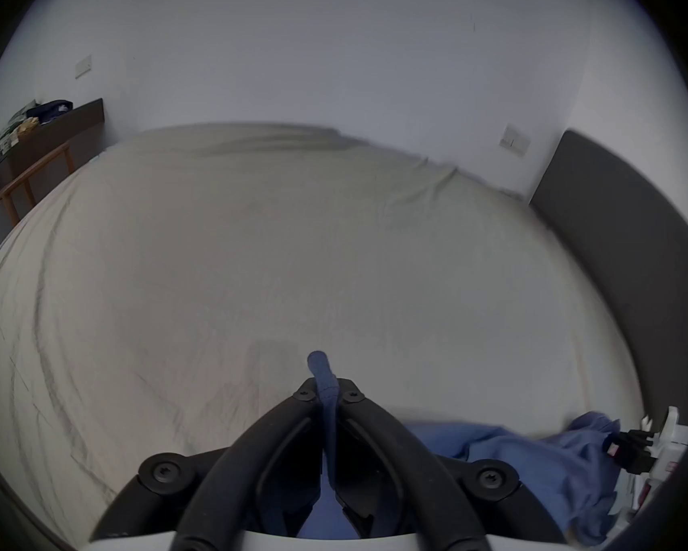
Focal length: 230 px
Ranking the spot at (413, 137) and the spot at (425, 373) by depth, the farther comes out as the spot at (413, 137).
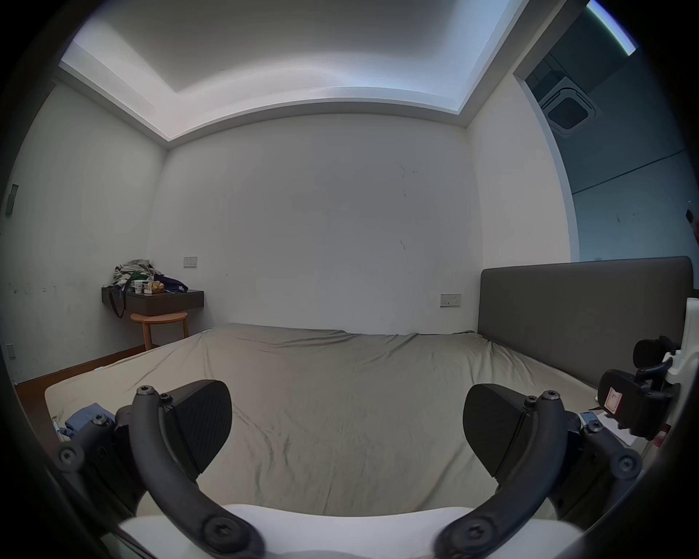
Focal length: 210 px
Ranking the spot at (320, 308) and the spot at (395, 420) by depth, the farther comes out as the spot at (320, 308).
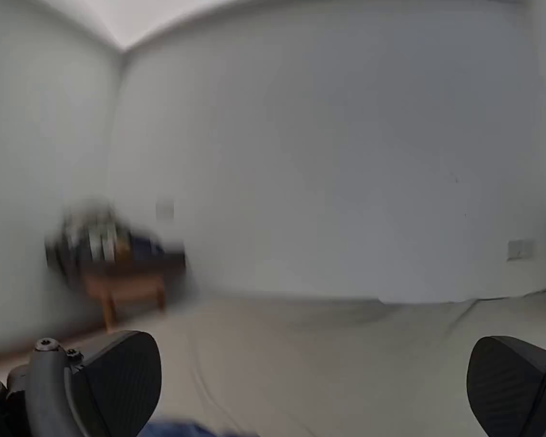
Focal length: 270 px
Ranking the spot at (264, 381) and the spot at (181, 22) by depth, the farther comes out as the spot at (181, 22).
